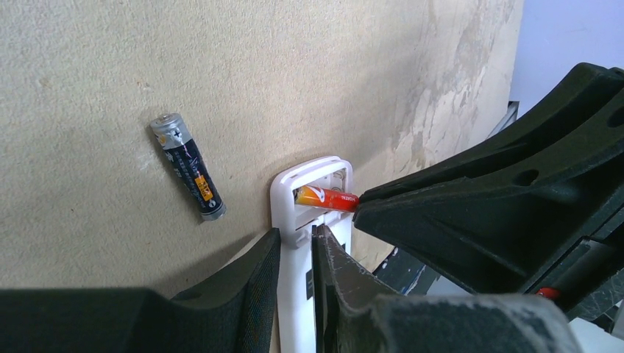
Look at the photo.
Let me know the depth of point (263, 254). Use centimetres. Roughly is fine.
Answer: The camera is 11 centimetres from point (263, 254).
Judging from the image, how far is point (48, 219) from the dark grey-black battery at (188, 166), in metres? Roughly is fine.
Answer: Roughly 0.04 metres.
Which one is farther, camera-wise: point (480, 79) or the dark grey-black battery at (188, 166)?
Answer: I'd go with point (480, 79).
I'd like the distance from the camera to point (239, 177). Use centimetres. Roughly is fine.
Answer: It's 14 centimetres away.
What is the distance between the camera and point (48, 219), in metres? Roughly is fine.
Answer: I'd say 0.09 metres.
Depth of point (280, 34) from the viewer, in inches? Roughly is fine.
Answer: Looks like 5 inches.
